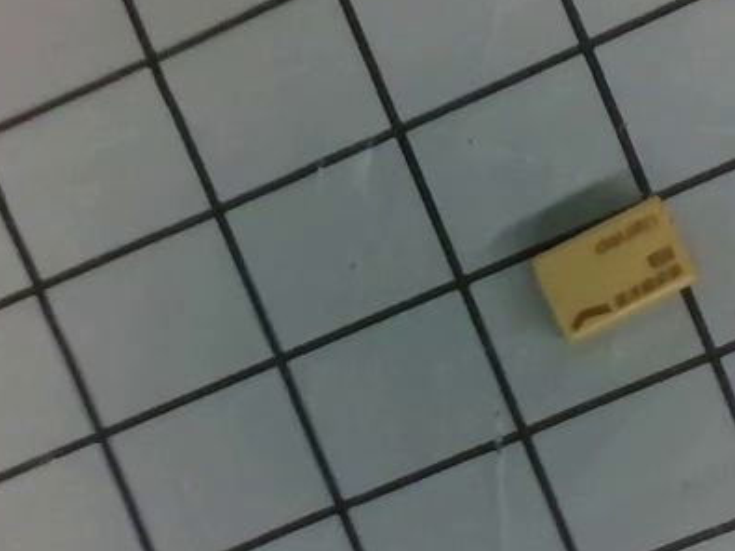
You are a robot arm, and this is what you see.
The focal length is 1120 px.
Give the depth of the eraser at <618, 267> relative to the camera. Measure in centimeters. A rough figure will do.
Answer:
Around 27 cm.
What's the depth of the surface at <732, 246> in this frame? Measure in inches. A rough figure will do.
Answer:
Around 11 in.
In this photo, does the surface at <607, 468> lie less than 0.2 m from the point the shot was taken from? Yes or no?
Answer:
No.
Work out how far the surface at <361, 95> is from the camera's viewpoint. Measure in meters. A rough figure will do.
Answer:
Around 0.29 m.
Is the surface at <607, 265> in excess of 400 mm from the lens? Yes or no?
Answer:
No.
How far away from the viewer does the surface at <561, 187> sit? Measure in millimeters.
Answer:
The surface at <561, 187> sits about 280 mm away.
